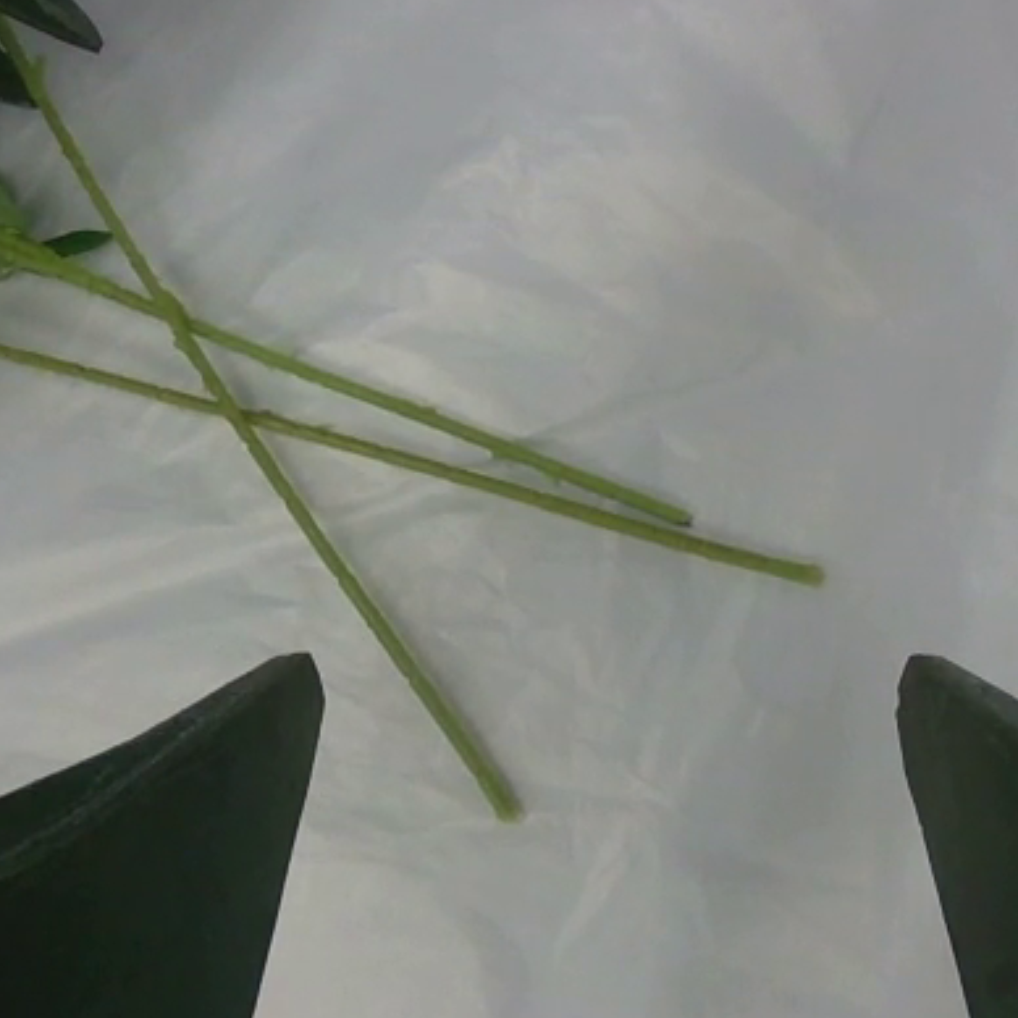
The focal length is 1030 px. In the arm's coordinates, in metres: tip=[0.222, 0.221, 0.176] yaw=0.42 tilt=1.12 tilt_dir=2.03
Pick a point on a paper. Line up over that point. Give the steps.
Paper: at (890, 232)
Going straight down, the gripper lands at: (663, 745)
Gap right in the image ≈ 0.078 m
Gap up in the image ≈ 0.161 m
Image right, in the arm's axes = (cos(yaw), sin(yaw)) = (cos(0.42), sin(0.42)) = (0.913, 0.408)
Image up, in the arm's axes = (-sin(yaw), cos(yaw)) = (-0.408, 0.913)
Move = gap right × image right + gap up × image up = 0.078 × (0.913, 0.408) + 0.161 × (-0.408, 0.913) = (0.006, 0.179) m
New position = tip + move = (0.222, 0.221) + (0.006, 0.179) = (0.228, 0.400) m
Length of the move = √(0.006² + 0.179²) = 0.179 m
Lined up already (within 0.02 m)? 0.179 ≥ 0.02, so no
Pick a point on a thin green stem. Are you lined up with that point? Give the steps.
Thin green stem: at (434, 699)
Going straight down, the gripper lands at: (663, 745)
Gap right in the image ≈ -0.069 m
Gap up in the image ≈ 0.014 m
Image right, in the arm's axes = (cos(yaw), sin(yaw)) = (cos(0.42), sin(0.42)) = (0.913, 0.408)
Image up, in the arm's axes = (-sin(yaw), cos(yaw)) = (-0.408, 0.913)
Move = gap right × image right + gap up × image up = -0.069 × (0.913, 0.408) + 0.014 × (-0.408, 0.913) = (-0.069, -0.015) m
New position = tip + move = (0.222, 0.221) + (-0.069, -0.015) = (0.153, 0.206) m
Length of the move = √((-0.069)² + (-0.015)²) = 0.071 m
Lined up (within 0.02 m)? 0.071 ≥ 0.02, so no
